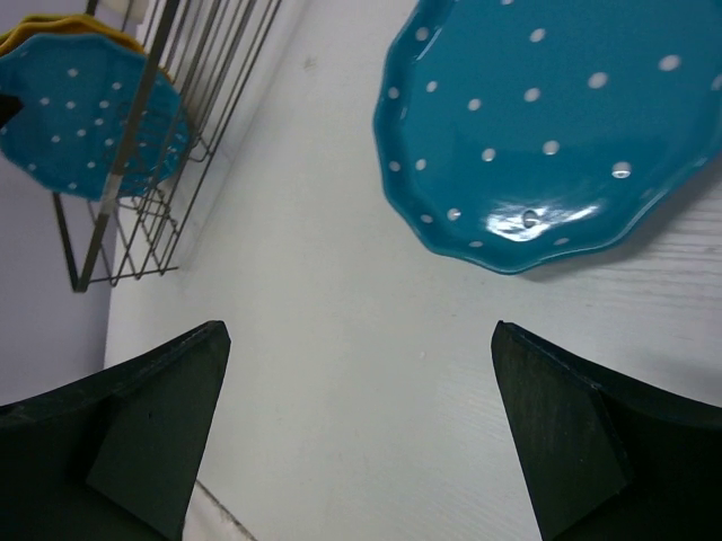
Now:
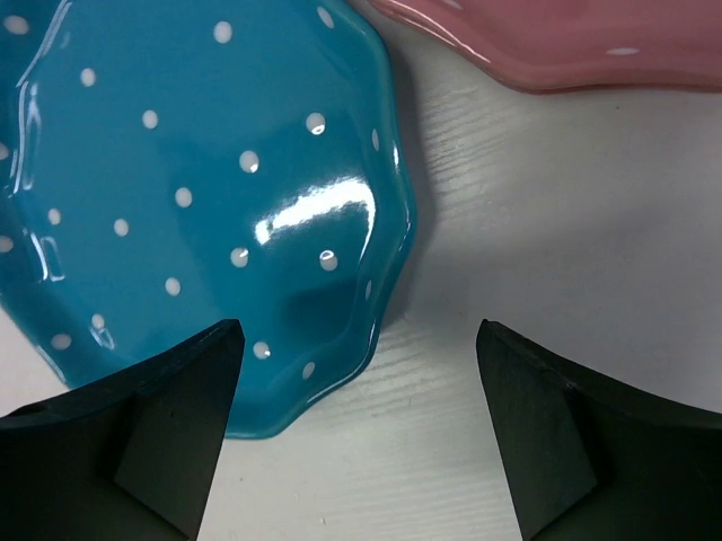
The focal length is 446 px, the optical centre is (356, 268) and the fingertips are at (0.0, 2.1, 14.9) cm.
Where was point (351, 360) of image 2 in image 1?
[598, 239]
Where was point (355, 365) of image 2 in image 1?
[598, 244]
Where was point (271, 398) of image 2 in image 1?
[517, 249]
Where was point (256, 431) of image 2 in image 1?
[497, 266]
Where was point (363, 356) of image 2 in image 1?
[609, 240]
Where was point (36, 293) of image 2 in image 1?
[394, 128]
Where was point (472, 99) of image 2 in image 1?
out of view
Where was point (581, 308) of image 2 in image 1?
out of view
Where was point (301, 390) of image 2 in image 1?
[545, 248]
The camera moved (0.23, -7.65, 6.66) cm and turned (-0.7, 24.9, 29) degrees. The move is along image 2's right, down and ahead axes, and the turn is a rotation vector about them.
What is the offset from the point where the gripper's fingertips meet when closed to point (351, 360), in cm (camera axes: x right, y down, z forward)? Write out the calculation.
Same point in image 1: (598, 239)
Lens distortion: small
With the camera's turn undone = (598, 239) rotated by (0.7, -24.9, -29) degrees = (352, 181)
Disparity in y = 181 − 360 = -179 px
Pixels from centre = 181 − 268 = -87 px
Depth = (focal length × move down − pixels from centre × move ahead) / disparity = (446 × (-7.65) − (-87) × 6.66) / (-179) = (-3411.9 − (-579.42)) / (-179) = -2832.48 / (-179) = 15.8 cm
Right of the camera = (x − centre x) × depth / focal length = (351 − 356) × 15.8 / 446 = -0.2 cm
Down from the camera = (y − centre y) × depth / focal length = (360 − 268) × 15.8 / 446 = 3.3 cm
Offset = (right, down, depth) − fingertips = (-0.2, 3.3, 15.8) − (0.0, 2.1, 14.9) = (-0.2, 1.2, 0.9) cm
Between the fingers? maybe
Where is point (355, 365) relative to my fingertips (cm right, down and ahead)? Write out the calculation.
Same point in image 1: (598, 244)
Lens distortion: small
With the camera's turn undone = (598, 244) rotated by (0.7, -24.9, -29) degrees = (354, 185)
Disparity in y = 185 − 365 = -180 px
Pixels from centre = 185 − 268 = -83 px
Depth = (focal length × move down − pixels from centre × move ahead) / disparity = (446 × (-7.65) − (-83) × 6.66) / (-180) = (-3411.9 − (-552.78)) / (-180) = -2859.12 / (-180) = 15.9 cm
Right of the camera = (x − centre x) × depth / focal length = (355 − 356) × 15.9 / 446 = 0.0 cm
Down from the camera = (y − centre y) × depth / focal length = (365 − 268) × 15.9 / 446 = 3.5 cm
Offset = (right, down, depth) − fingertips = (0.0, 3.5, 15.9) − (0.0, 2.1, 14.9) = (0.0, 1.4, 1.0) cm
Between the fingers? maybe
